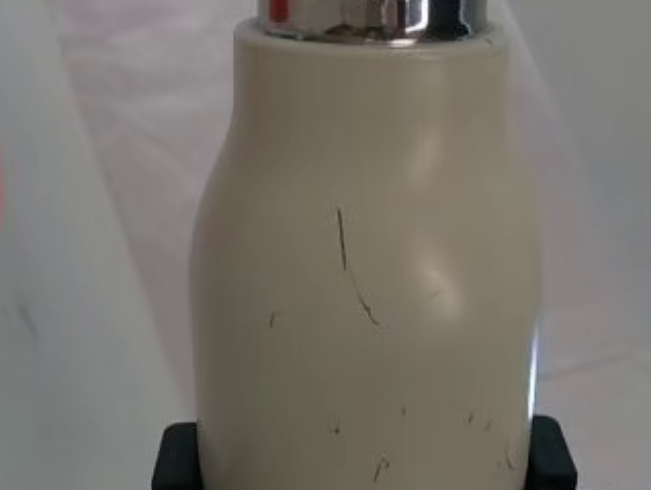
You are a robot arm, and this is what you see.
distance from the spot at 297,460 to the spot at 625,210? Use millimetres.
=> 730 millimetres
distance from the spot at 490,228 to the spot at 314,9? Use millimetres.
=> 45 millimetres
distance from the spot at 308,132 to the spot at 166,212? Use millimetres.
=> 475 millimetres
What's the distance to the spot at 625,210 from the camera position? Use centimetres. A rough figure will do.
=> 80 centimetres
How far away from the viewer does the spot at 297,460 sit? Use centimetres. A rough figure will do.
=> 14 centimetres
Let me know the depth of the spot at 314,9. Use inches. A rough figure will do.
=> 5 inches
